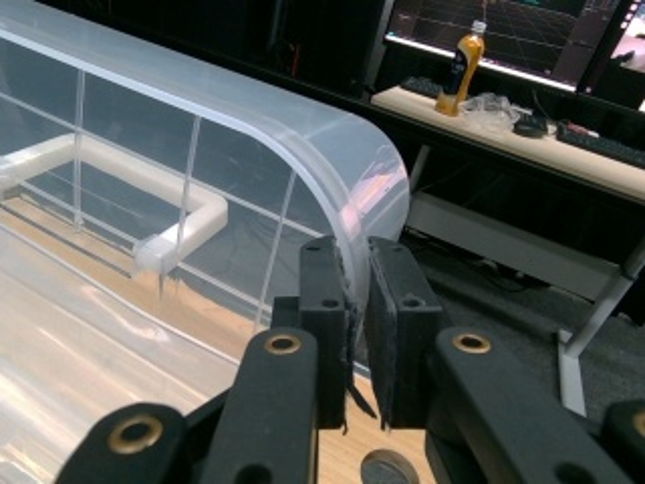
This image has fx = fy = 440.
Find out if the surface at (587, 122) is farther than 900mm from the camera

Yes.

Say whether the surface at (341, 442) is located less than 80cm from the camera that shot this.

Yes.

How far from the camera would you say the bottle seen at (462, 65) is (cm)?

109.0cm.

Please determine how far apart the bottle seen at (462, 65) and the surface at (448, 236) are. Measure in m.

0.690m.

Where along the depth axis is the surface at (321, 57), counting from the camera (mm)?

1687mm.

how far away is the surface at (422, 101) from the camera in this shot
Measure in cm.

120.1cm.

